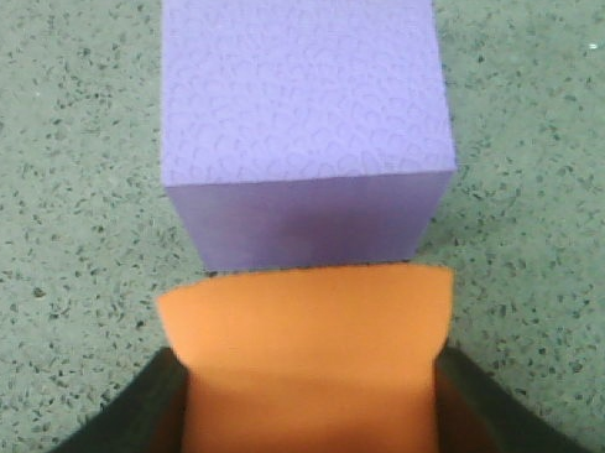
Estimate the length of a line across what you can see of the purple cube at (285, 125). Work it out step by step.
Real size ~ 6.0 cm
Edges: (162, 125), (450, 125)
Size in the image = 450 - 162 = 288 px
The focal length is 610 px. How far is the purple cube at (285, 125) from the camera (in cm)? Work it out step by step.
Distance from the camera = focal length * real size / size in the image = 610 * 6.0 / 288 = 12.7 cm
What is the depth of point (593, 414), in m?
0.165
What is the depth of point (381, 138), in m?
0.125
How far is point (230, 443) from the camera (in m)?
0.105
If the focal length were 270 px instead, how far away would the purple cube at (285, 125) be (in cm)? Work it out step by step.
Distance from the camera = focal length * real size / size in the image = 270 * 6.0 / 288 = 5.6 cm
